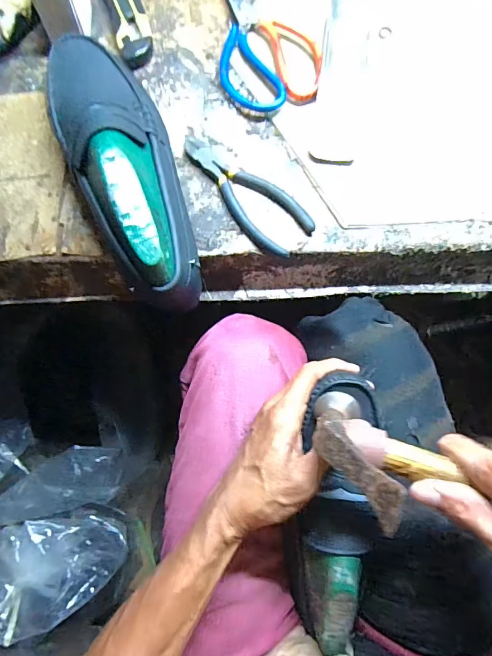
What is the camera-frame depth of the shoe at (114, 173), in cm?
34.5
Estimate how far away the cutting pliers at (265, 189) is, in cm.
38.8
